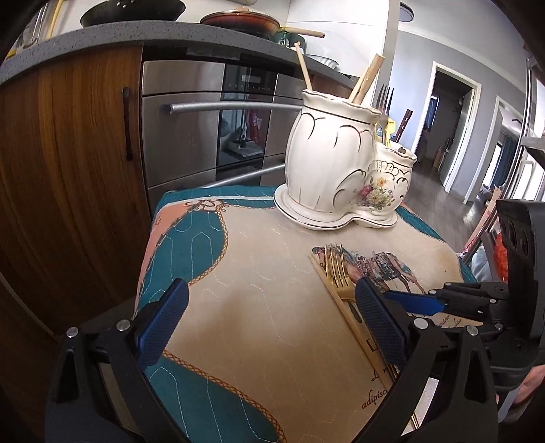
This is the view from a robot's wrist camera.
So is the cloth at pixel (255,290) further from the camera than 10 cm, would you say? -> yes
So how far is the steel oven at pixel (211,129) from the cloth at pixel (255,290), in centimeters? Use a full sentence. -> The Euclidean distance from the steel oven at pixel (211,129) to the cloth at pixel (255,290) measures 44.1 cm.
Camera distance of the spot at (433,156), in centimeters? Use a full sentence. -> From where the picture was taken, the spot at (433,156) is about 367.7 cm away.
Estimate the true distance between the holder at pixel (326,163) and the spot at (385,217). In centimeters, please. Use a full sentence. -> As the crow flies, the holder at pixel (326,163) to the spot at (385,217) is 13.2 cm.
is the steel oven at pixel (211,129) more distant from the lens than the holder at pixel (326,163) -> yes
